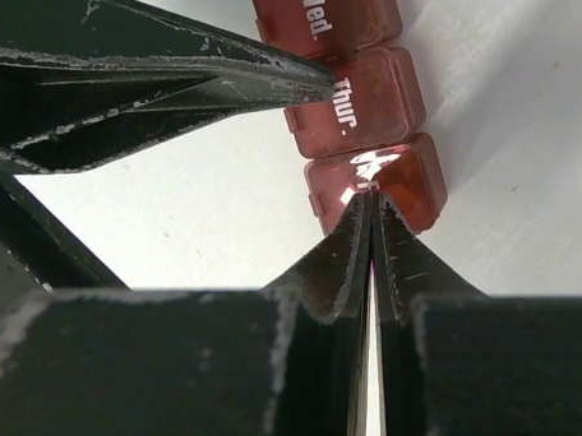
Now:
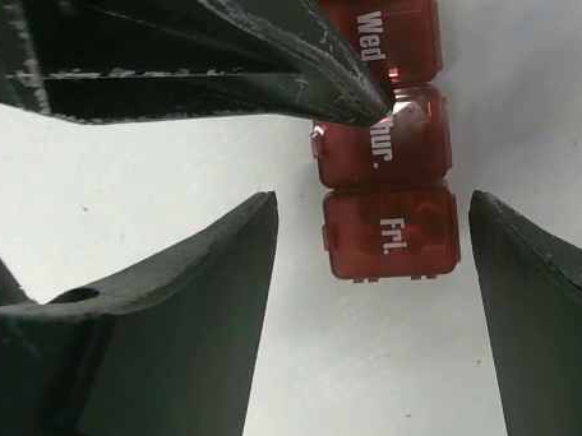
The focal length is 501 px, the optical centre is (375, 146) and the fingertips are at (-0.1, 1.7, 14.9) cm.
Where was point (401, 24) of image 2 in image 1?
out of view
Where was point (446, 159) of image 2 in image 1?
[410, 114]
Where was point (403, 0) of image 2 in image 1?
out of view
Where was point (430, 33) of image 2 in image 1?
out of view
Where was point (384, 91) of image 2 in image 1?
[320, 63]
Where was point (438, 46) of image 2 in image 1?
[388, 2]
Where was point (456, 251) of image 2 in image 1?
[430, 206]
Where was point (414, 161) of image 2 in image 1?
[376, 122]
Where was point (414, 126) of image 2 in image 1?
[370, 89]
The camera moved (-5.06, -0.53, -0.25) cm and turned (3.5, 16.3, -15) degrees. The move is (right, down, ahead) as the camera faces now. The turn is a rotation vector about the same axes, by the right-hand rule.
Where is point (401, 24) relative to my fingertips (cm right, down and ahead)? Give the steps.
Same point in image 1: out of view, so can't triangulate
Depth ≈ 14.2 cm
Right of the camera = (x - centre x) · depth / focal length = (401 - 375) · 14.2 / 501 = 0.7 cm
Down from the camera = (y - centre y) · depth / focal length = (24 - 146) · 14.2 / 501 = -3.5 cm
From the fingertips = (right, down, depth) - fingertips = (0.7, -3.5, 14.2) - (-0.1, 1.7, 14.9) = (0.8, -5.2, -0.7) cm
Between the fingers? no
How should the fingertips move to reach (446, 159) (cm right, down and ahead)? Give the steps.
Same point in image 1: (410, 114)
Lens distortion: small
Without the rotation = (410, 114) rotated by (-3.5, -16.3, 15) degrees = (271, 136)
Disparity in x = 271 - 446 = -175 px
Pixels from centre = 271 - 375 = -104 px
Depth = (focal length · move right - pixels from centre · move ahead) / disparity = (501 · (-5.06) - (-104) · (-0.25)) / (-175) = (-2535.06 - 26) / (-175) = -2561.06 / (-175) = 14.6 cm
Right of the camera = (x - centre x) · depth / focal length = (446 - 375) · 14.6 / 501 = 2.1 cm
Down from the camera = (y - centre y) · depth / focal length = (159 - 146) · 14.6 / 501 = 0.4 cm
From the fingertips = (right, down, depth) - fingertips = (2.1, 0.4, 14.6) - (-0.1, 1.7, 14.9) = (2.2, -1.3, -0.3) cm
Between the fingers? maybe
